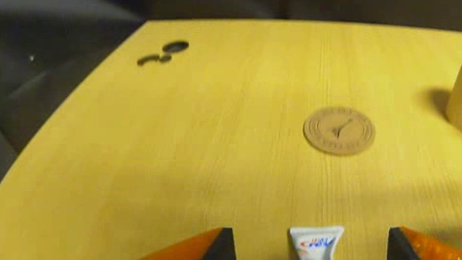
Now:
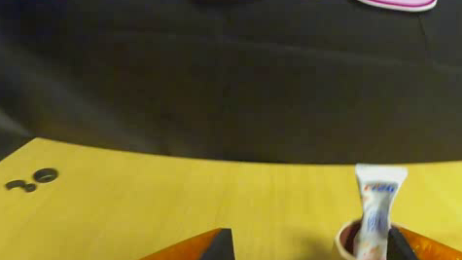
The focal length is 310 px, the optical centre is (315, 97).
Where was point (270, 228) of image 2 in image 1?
[394, 68]
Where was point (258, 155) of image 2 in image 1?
[370, 19]
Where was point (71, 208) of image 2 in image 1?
[220, 64]
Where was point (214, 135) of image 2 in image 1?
[336, 2]
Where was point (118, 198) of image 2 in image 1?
[261, 52]
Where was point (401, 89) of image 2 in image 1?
out of view
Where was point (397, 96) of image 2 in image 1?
out of view
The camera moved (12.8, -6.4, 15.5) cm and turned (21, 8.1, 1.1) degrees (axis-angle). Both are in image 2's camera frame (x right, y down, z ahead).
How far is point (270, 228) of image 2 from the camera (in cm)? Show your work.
Match in image 1: (394, 68)
Lens distortion: too large to triangulate
Depth ~ 39.7 cm
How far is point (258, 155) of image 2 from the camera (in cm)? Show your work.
Match in image 1: (370, 19)
Lens distortion: too large to triangulate
Depth ~ 55.7 cm
